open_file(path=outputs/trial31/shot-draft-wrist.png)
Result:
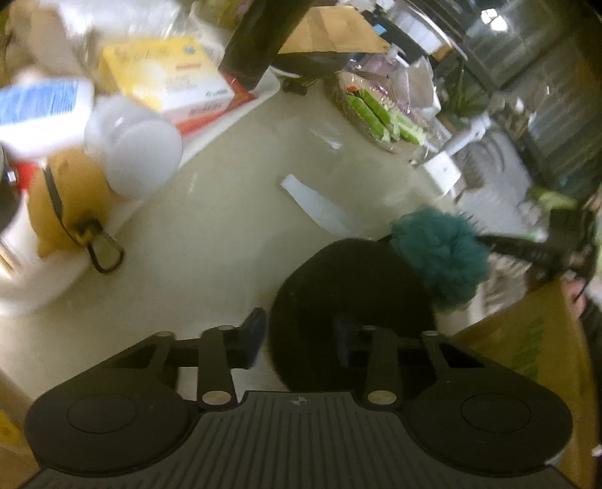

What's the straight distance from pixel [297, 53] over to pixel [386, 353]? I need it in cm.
roughly 40.6 cm
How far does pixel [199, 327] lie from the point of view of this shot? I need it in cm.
roughly 15.9 cm
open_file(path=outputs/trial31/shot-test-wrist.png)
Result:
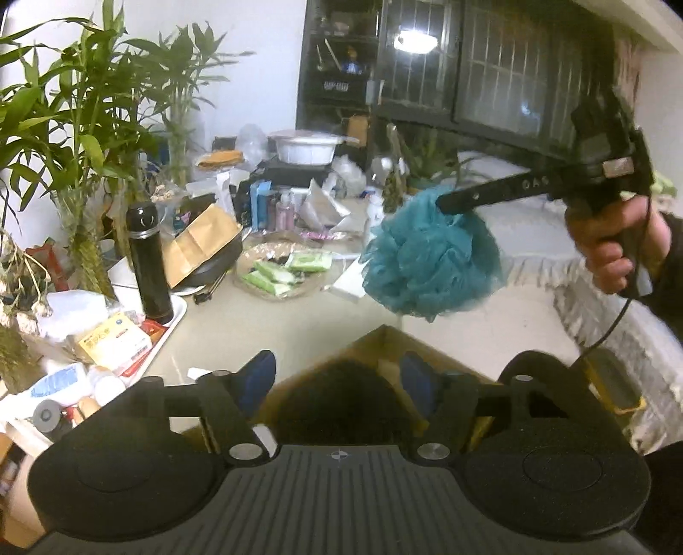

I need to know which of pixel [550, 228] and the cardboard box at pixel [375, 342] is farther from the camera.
pixel [550, 228]
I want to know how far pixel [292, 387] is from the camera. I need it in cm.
roughly 26.9 cm
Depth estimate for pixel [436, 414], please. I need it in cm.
roughly 7.0 cm
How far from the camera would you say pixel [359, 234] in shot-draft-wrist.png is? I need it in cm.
roughly 28.8 cm
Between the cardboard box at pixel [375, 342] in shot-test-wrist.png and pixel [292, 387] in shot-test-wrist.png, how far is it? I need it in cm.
roughly 11.5 cm
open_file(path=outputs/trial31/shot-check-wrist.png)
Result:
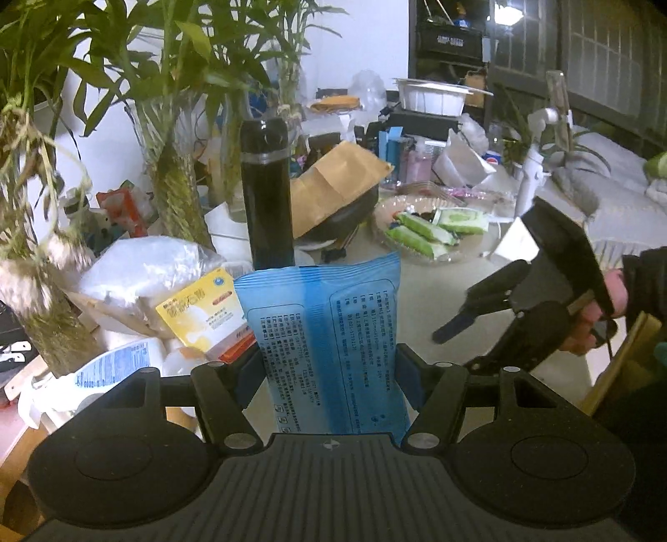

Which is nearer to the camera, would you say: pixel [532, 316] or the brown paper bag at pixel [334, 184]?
pixel [532, 316]
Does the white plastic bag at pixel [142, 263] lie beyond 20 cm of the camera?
yes
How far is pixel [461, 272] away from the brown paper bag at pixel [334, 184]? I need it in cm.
roughly 24.9 cm
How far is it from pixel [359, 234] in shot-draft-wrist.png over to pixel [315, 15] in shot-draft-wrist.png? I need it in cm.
roughly 35.4 cm
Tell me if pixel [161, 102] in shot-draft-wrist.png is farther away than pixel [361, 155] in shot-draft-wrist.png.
no
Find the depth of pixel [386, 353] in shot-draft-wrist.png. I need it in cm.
roughly 7.7 cm
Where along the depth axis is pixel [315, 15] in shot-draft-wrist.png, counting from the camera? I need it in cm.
roughly 32.2 cm
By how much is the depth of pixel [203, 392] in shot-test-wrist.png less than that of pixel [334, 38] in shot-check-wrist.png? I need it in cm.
100.3 cm
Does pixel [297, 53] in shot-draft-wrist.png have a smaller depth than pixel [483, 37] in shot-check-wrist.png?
yes
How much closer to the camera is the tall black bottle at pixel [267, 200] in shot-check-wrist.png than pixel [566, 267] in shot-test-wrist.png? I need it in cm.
97.0 cm
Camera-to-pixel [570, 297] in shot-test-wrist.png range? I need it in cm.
roughly 129.6 cm
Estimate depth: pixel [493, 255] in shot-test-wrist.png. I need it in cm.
roughly 23.1 cm
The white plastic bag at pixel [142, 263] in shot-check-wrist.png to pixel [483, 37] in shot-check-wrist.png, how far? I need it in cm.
roughly 140.1 cm
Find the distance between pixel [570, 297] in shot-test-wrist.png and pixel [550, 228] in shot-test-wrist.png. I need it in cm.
roughly 37.6 cm
